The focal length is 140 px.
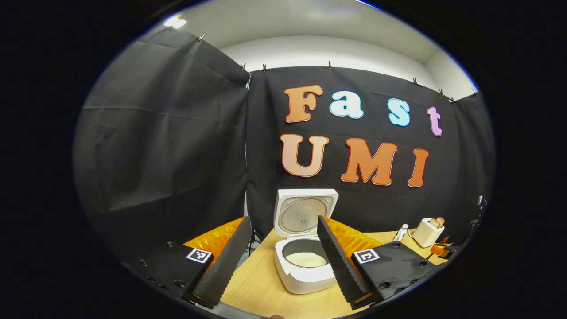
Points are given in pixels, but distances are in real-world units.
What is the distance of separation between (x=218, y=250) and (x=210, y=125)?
2.580ft

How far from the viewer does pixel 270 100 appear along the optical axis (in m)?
0.966

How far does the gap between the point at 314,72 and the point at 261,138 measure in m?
0.698

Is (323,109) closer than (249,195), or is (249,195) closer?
(323,109)

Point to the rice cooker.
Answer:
(305, 270)

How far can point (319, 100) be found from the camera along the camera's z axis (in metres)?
0.851

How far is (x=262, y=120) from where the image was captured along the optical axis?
98.8 cm

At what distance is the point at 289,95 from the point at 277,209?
2.817ft

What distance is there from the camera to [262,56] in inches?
38.29

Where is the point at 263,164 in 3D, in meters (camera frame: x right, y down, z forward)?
(-0.149, 0.028, 1.008)

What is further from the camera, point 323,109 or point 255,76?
point 255,76

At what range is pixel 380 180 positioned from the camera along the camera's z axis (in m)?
0.733

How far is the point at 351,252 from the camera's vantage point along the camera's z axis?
74 mm

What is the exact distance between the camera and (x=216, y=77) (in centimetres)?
67.1

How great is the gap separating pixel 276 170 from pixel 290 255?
0.636 m

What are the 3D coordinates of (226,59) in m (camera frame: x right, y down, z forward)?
(-0.414, -0.818, 0.690)

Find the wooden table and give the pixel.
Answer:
(257, 288)

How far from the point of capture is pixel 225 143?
832mm

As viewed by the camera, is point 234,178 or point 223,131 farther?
point 234,178
